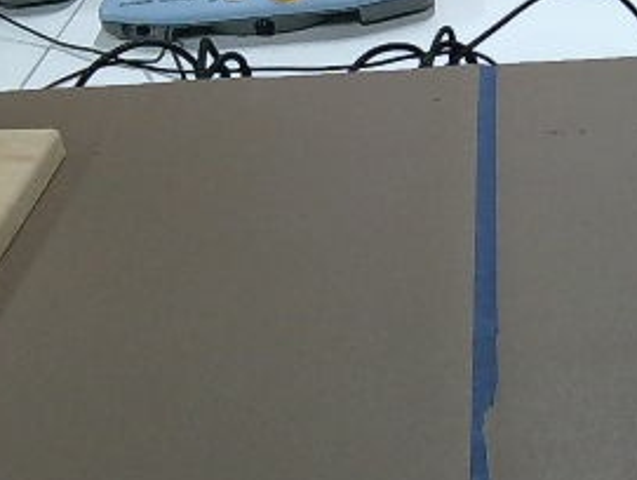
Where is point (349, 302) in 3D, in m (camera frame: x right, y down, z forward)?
(0.013, 0.027, 0.476)

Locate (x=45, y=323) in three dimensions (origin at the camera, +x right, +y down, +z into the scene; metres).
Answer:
(-0.121, 0.037, 0.491)

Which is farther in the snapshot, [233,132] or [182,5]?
[182,5]

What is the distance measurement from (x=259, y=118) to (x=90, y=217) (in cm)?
11.4

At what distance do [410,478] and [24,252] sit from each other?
239 mm

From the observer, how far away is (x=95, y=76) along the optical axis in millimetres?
903

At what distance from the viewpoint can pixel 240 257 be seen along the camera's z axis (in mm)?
511

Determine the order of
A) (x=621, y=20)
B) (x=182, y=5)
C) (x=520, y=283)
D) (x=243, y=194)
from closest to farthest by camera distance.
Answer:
1. (x=520, y=283)
2. (x=243, y=194)
3. (x=621, y=20)
4. (x=182, y=5)

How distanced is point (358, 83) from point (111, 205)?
6.47 inches

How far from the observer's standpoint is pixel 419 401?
16.66 inches

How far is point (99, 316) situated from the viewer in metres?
0.49

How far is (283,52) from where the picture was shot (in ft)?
2.89

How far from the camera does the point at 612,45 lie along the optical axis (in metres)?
0.83

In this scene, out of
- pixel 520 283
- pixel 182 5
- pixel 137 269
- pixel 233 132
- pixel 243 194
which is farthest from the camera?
pixel 182 5

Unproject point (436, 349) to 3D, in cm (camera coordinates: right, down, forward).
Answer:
(4.8, 4.4, 44.5)

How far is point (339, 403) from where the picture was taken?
1.403ft

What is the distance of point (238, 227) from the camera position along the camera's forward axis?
0.53 metres

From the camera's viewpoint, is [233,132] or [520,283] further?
[233,132]

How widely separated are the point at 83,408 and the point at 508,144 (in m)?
0.25

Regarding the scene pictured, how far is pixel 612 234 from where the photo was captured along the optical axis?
489mm

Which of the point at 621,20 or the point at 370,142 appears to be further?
the point at 621,20

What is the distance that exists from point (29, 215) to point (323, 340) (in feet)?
0.62

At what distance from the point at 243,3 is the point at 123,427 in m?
0.55
